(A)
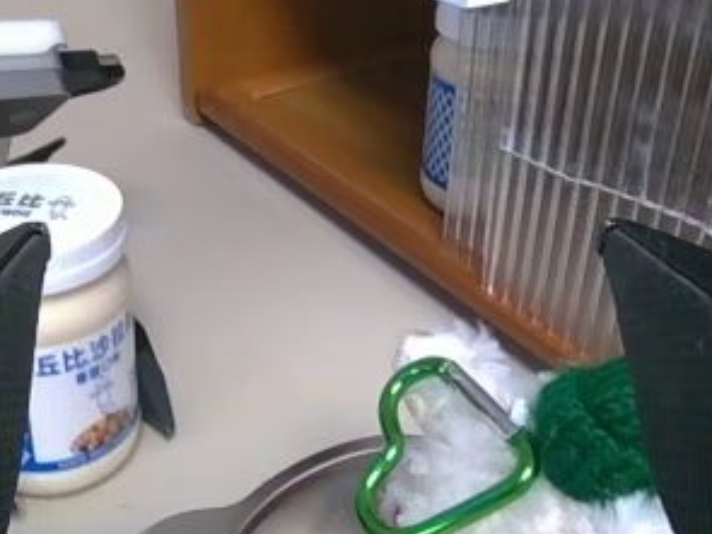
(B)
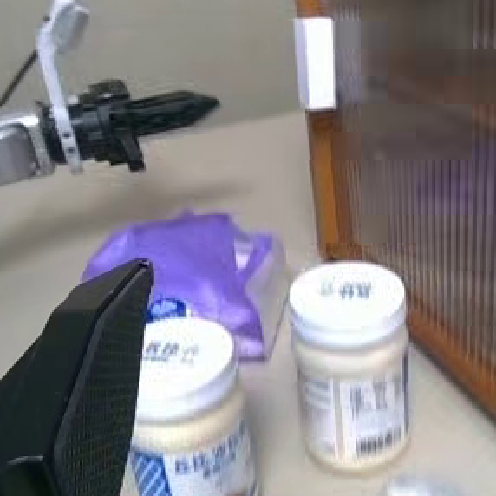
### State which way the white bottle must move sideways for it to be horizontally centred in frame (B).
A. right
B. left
B. left

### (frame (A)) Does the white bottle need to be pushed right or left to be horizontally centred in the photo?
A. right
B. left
A. right

